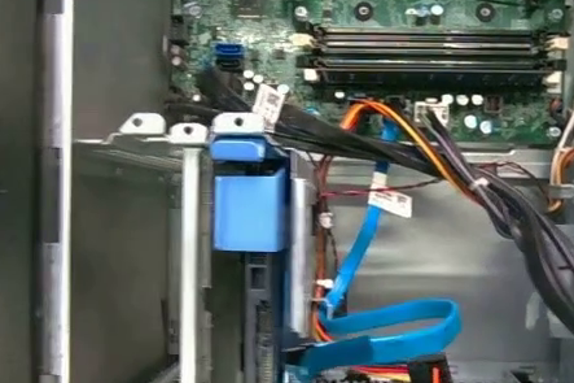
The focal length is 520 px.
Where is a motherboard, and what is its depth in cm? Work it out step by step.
Position in the image: (426, 4)
Edges: (172, 21), (568, 21)
Span in pixels = 568 - 172 = 396 px
Physical span ≈ 24.2 cm
Distance from the camera = focal length * physical span / span in pixels = 520 * 24.2 / 396 = 31.8 cm
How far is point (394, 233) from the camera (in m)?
0.336
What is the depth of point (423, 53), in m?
0.306
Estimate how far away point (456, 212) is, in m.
0.335
